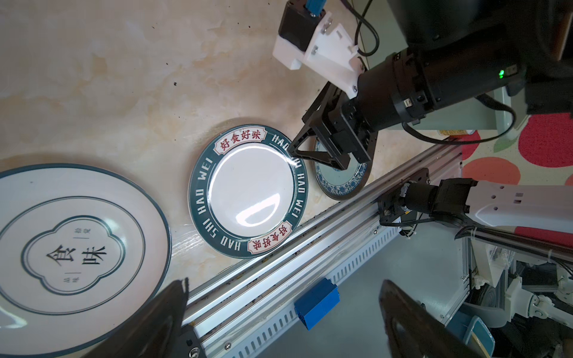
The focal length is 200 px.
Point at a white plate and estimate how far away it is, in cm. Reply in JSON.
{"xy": [249, 182], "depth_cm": 30.3}
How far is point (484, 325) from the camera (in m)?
0.869
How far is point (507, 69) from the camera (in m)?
0.135
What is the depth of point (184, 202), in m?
0.263
